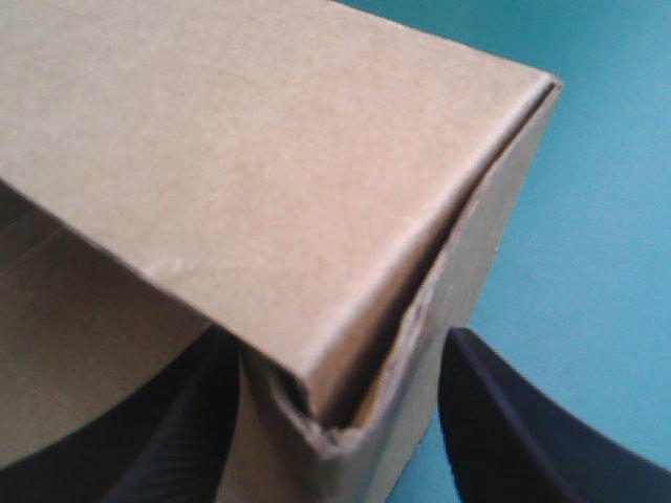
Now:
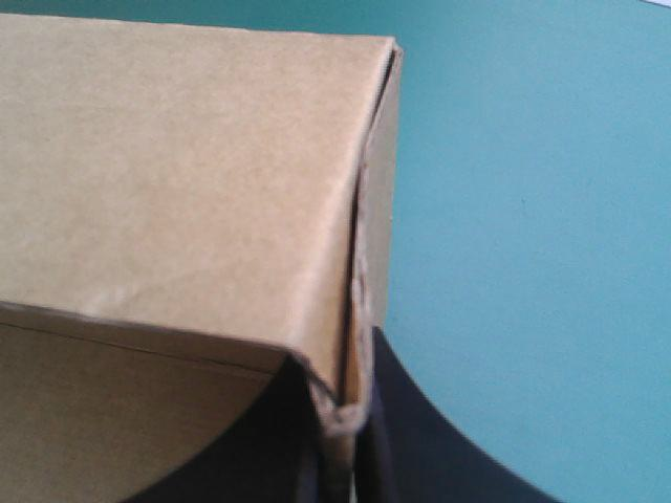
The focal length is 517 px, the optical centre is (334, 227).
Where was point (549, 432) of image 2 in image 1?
out of view
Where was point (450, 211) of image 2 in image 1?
[639, 237]
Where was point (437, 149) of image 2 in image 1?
[629, 167]
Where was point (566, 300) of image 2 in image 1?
out of view
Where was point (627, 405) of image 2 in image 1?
out of view
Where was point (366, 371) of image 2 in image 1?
on the gripper
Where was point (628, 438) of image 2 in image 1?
out of view
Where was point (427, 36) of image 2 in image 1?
[627, 50]
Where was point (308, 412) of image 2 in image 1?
on the gripper
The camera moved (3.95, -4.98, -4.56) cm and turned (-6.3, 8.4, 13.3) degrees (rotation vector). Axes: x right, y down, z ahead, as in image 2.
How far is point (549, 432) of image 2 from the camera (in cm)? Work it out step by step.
In image 1: out of view, so can't triangulate
Estimated depth ≈ 29.1 cm
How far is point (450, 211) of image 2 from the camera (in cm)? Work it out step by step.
In image 1: (639, 237)
Lens distortion: small
With the camera's turn undone = (639, 237) rotated by (6.3, -8.4, -13.3) degrees = (536, 124)
Disparity in y = 124 - 211 = -87 px
Pixels from centre = 124 - 227 = -103 px
Depth = (focal length * move down - pixels from centre * move ahead) / disparity = (517 * (-4.98) - (-103) * (-4.56)) / (-87) = (-2574.66 - 469.68) / (-87) = -3044.34 / (-87) = 35.0 cm
